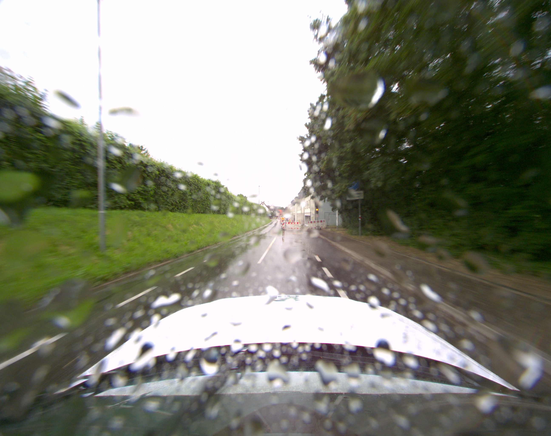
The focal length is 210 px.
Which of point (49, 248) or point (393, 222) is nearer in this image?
point (49, 248)

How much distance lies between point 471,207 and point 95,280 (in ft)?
33.1

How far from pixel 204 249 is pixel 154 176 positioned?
21.2 ft

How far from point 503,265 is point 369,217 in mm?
9399

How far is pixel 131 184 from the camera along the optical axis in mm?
11538

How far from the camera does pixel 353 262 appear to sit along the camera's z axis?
681cm

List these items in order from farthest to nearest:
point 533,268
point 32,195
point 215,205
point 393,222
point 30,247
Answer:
point 215,205, point 393,222, point 32,195, point 30,247, point 533,268

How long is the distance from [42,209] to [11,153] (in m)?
1.88

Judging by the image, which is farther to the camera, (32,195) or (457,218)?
(32,195)

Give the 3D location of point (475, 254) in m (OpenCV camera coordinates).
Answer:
(5.61, 1.06, 5.91)

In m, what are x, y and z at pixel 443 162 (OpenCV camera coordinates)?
(4.74, -1.54, 5.93)

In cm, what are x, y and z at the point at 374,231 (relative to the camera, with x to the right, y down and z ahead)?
(641, 96, 1387)

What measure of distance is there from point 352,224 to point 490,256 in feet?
34.7

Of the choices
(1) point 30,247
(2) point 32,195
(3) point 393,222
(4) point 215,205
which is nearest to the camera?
(1) point 30,247

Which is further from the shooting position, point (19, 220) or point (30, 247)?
point (19, 220)

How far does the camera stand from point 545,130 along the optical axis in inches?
173

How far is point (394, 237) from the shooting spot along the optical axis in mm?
10700

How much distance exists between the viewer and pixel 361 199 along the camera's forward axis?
15647 millimetres

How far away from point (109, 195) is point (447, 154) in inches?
536

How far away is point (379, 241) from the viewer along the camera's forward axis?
10607 mm

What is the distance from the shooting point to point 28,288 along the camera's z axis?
3.88 m

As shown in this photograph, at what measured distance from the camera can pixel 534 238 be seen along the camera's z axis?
178 inches

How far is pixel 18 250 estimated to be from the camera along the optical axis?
4590 mm
